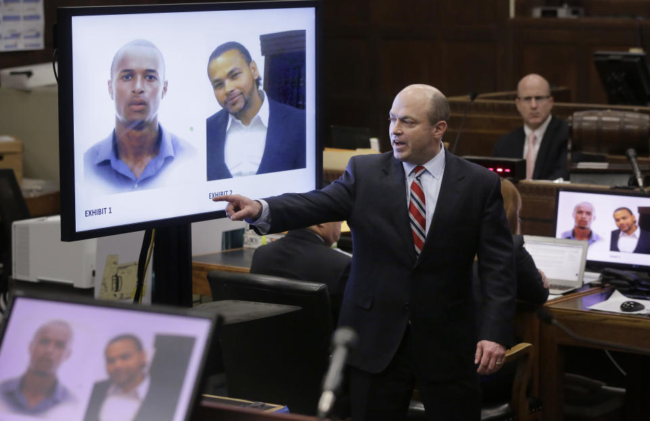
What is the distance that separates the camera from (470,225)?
17.0 feet

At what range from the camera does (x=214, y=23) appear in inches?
190

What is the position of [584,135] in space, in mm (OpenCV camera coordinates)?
(1411, -405, 10062)

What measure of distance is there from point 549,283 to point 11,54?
26.5 ft

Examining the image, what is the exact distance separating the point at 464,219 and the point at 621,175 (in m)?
3.51

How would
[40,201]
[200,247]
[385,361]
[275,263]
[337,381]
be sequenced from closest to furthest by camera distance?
[337,381] → [385,361] → [275,263] → [200,247] → [40,201]

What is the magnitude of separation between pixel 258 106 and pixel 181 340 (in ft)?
9.09

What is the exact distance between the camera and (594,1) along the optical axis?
18734 mm

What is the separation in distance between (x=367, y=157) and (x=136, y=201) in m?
1.04

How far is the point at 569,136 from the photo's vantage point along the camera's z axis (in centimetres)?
1046

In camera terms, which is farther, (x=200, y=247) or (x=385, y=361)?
(x=200, y=247)

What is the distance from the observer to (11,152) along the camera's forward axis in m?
13.1

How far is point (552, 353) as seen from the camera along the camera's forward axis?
7.05 meters

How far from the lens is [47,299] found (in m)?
2.65

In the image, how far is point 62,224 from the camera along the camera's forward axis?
4.23 m

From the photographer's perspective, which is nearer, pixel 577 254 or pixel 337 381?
pixel 337 381

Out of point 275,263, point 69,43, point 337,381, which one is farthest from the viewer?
point 275,263

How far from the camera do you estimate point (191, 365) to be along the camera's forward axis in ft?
7.98

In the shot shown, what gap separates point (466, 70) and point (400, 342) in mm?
14042

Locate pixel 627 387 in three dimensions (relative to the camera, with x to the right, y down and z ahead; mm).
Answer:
(1274, 745, 7805)

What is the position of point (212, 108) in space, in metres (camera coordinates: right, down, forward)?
(-0.30, -0.27, 4.88)

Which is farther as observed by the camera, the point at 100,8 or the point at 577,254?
the point at 577,254

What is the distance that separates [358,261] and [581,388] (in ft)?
10.8
